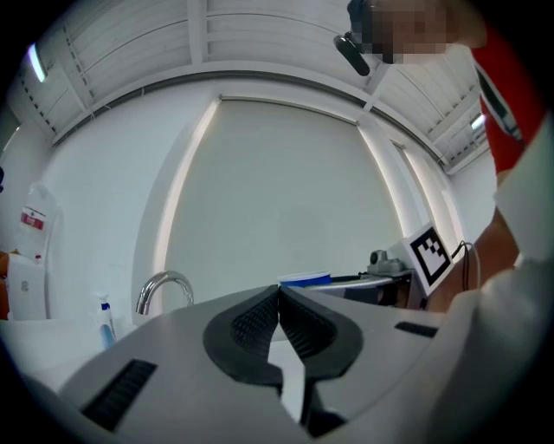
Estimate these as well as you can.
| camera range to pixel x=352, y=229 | 69.1 centimetres |
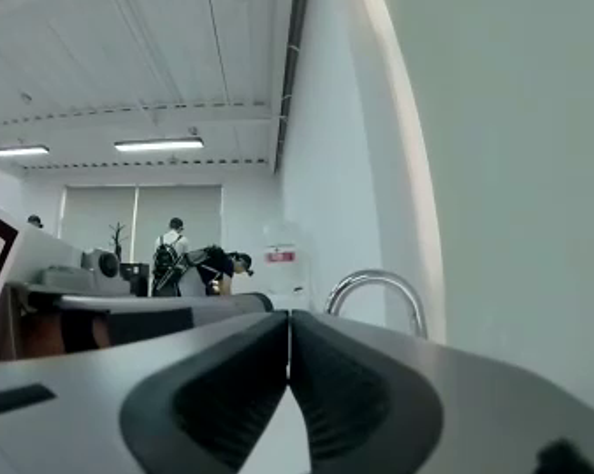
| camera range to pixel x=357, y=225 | 81.4 centimetres |
